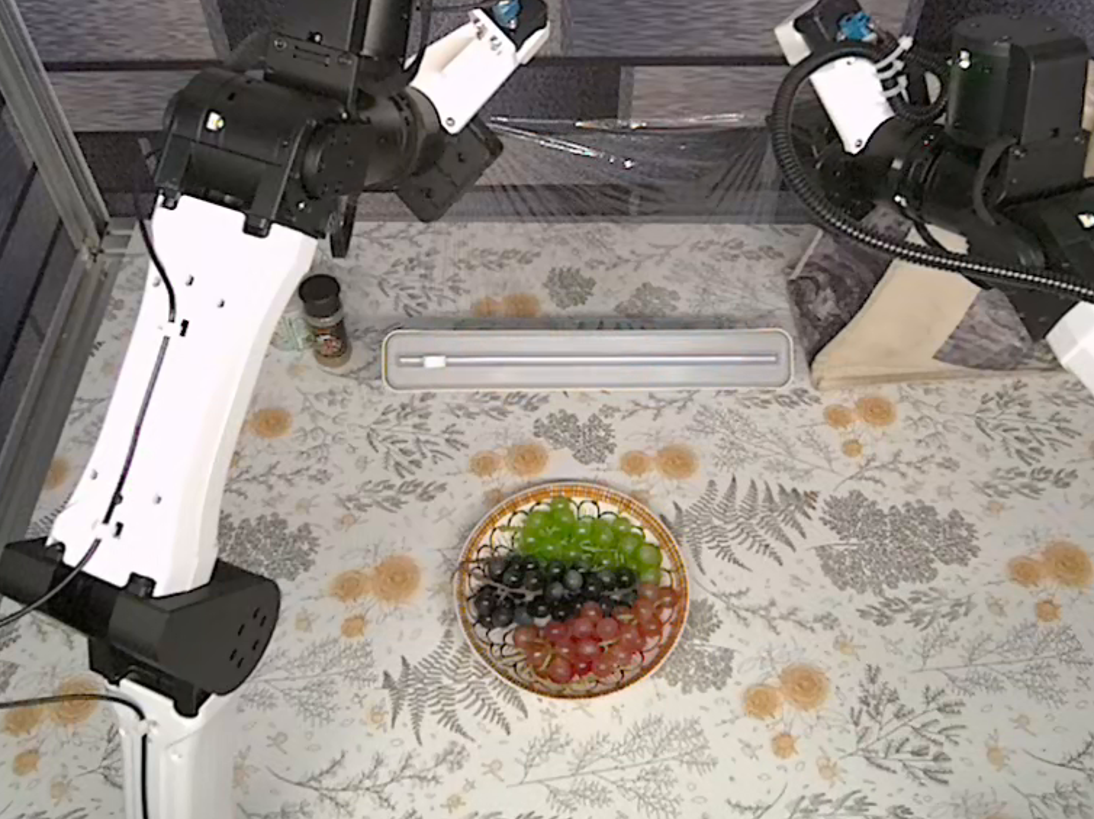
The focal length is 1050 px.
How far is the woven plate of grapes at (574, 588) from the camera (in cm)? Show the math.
Actual span ≈ 19.7 cm
Edges: (494, 667), (653, 509)
Span in pixels = √((653 − 494)² + (667 − 509)²) = 224 px
Depth = focal length × actual span / span in pixels = 1050 × 19.7 / 224 = 92.3 cm
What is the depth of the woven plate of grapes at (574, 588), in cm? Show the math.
Actual span ≈ 19.7 cm
Edges: (494, 509), (653, 668)
Span in pixels = √((653 − 494)² + (668 − 509)²) = 225 px
Depth = focal length × actual span / span in pixels = 1050 × 19.7 / 225 = 91.9 cm
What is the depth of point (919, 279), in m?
0.968
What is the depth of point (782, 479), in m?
1.016
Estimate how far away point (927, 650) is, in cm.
91.3
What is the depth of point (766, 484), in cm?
101.5
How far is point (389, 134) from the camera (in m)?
0.576
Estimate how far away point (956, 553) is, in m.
0.975
